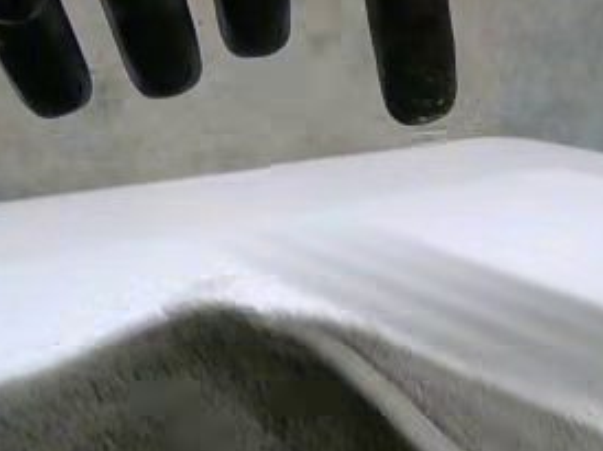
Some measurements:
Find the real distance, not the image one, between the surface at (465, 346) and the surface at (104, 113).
42.2 centimeters
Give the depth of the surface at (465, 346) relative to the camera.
37.3 centimeters
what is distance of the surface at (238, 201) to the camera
66.4 centimeters
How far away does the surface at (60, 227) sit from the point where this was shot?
60.2 centimeters
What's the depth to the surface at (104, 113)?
70.5 centimeters
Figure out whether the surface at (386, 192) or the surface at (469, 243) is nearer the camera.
the surface at (469, 243)
